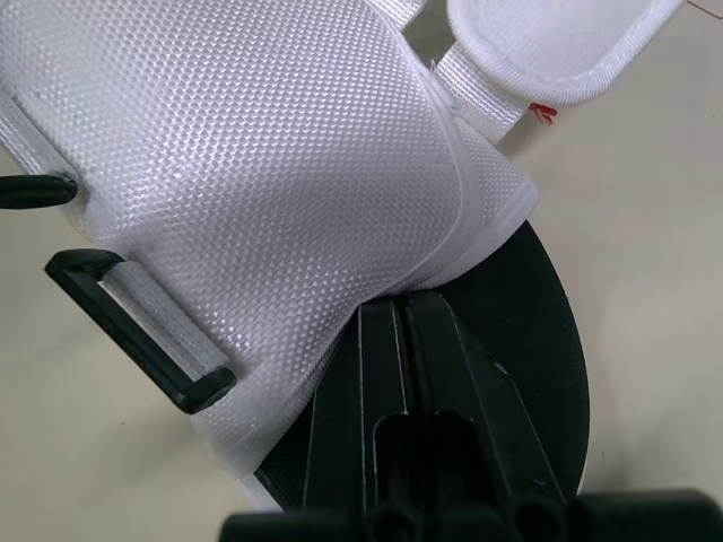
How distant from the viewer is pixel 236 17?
3.21 inches

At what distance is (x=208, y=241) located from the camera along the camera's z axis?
72 millimetres

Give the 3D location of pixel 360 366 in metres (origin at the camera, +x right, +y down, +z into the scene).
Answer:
(-0.001, 0.014, 0.065)

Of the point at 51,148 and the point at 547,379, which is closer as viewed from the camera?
the point at 51,148

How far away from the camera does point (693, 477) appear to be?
118mm

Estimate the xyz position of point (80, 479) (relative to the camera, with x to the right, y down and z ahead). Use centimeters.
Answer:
(-7.1, 5.2, 10.8)

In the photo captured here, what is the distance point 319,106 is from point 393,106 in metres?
0.016

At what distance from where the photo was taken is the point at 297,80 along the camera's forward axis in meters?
0.081

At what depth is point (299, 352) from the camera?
0.242ft

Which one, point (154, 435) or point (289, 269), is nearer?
point (289, 269)

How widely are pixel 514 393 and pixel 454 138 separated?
55 millimetres

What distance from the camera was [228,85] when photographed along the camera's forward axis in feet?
0.251

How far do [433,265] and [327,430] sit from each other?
4.0 centimetres

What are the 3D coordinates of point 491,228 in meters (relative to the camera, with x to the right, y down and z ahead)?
(0.027, -0.009, 0.094)

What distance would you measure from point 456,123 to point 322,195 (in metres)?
0.042

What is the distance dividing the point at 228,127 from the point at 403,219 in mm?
35

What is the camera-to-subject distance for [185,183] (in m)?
0.072

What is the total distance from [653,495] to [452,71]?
96 mm

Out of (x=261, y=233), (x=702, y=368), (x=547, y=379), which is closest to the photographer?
(x=261, y=233)

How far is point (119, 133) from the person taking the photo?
0.242ft

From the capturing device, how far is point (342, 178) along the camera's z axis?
79 millimetres

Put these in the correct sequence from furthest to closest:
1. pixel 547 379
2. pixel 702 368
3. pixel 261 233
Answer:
pixel 702 368 > pixel 547 379 > pixel 261 233

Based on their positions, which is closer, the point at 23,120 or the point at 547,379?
the point at 23,120
